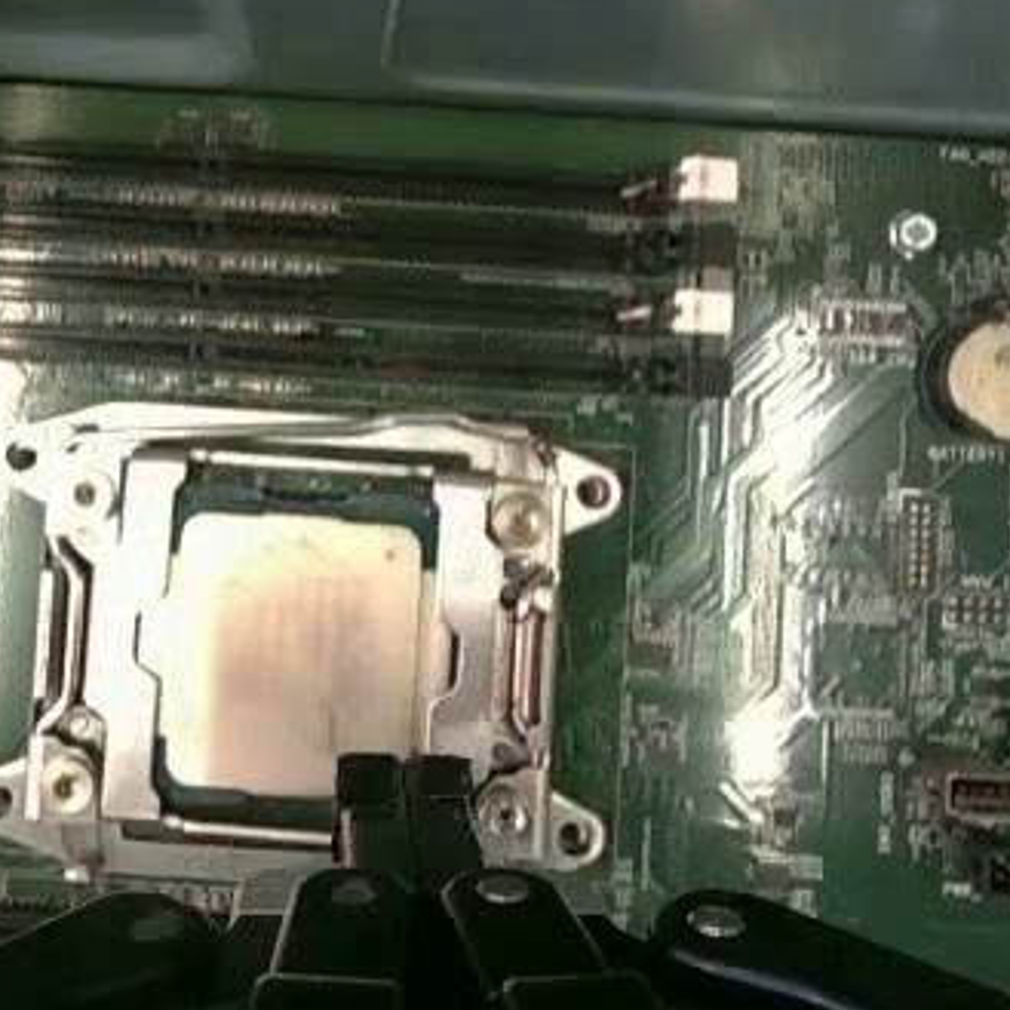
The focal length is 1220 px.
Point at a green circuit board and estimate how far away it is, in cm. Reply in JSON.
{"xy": [854, 603], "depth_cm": 19.9}
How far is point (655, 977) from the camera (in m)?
0.11
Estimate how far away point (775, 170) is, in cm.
20.4
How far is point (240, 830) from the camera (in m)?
0.19
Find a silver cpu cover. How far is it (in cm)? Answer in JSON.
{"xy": [240, 643], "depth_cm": 19.1}
